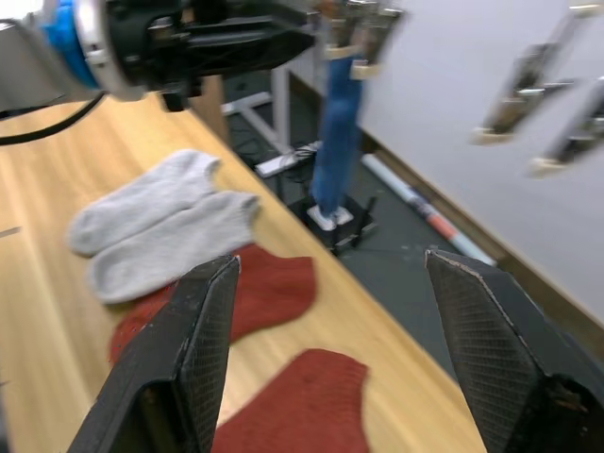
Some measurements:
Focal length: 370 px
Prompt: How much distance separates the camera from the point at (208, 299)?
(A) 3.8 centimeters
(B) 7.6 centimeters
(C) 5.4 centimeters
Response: B

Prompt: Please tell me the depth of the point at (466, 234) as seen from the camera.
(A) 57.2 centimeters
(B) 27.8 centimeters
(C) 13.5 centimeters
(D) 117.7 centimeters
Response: D

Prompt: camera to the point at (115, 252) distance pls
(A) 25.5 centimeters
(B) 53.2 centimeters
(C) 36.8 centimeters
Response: C

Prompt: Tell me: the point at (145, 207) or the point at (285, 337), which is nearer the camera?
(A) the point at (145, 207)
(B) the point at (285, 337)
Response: B

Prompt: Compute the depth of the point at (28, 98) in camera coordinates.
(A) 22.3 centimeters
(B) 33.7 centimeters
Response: A

